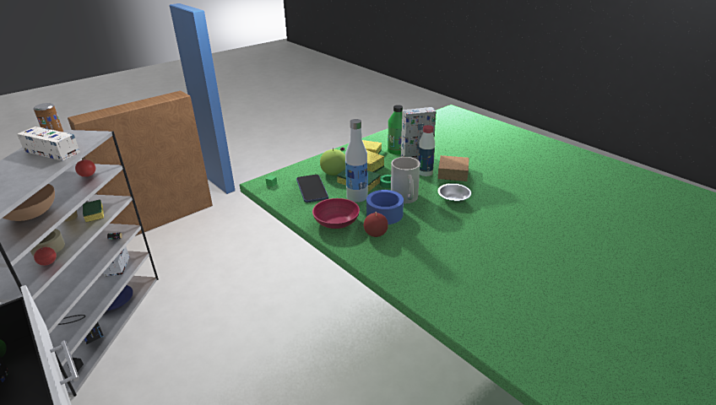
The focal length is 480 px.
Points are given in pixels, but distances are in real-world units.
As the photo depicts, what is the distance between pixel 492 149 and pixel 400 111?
347 millimetres

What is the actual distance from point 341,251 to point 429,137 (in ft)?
1.553

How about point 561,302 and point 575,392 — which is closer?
point 575,392

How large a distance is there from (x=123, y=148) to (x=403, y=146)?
4.943ft

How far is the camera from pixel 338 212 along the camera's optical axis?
1.306 meters

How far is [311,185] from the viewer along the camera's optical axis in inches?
56.30

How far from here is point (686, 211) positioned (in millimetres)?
1295

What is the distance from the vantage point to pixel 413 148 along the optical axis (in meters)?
1.482

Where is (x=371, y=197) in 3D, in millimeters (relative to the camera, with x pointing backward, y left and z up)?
(-1295, -37, 15)

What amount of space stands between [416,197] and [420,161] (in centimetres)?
15.5

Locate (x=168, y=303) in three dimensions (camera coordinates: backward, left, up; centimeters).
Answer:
(-210.0, 82.3, -43.8)

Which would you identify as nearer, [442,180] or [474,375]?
[442,180]

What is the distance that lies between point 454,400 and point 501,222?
752mm

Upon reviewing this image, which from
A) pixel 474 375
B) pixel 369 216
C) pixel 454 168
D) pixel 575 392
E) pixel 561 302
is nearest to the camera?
pixel 575 392

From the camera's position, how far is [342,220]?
1.275 meters

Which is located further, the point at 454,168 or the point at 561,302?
the point at 454,168

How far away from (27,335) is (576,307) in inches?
52.93

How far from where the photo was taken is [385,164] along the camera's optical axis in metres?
1.551

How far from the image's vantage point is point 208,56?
97.45 inches

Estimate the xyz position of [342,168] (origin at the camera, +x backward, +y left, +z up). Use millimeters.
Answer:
(-1464, 47, 104)

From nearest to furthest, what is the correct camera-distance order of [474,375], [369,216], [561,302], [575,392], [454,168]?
[575,392] → [561,302] → [369,216] → [454,168] → [474,375]

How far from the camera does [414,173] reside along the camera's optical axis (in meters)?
1.308

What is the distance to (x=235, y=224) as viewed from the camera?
8.556ft
